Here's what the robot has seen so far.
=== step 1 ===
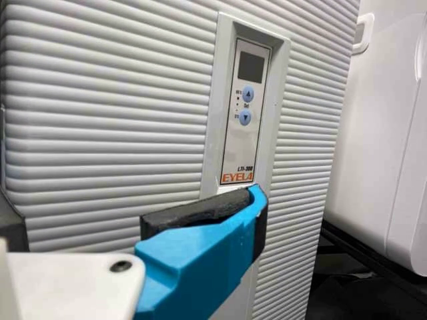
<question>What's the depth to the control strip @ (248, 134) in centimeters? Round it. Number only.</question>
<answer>25</answer>
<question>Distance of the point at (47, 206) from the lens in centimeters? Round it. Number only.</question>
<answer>17</answer>
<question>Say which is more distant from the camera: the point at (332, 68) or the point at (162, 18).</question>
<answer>point at (332, 68)</answer>
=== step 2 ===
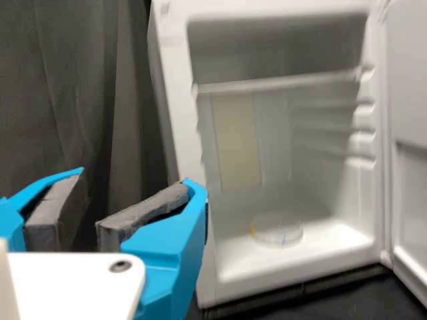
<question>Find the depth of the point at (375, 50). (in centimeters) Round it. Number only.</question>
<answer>35</answer>
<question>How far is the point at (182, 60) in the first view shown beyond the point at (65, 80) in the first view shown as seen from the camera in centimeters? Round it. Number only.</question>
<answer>4</answer>
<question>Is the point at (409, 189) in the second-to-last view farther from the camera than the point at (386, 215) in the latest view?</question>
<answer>no</answer>
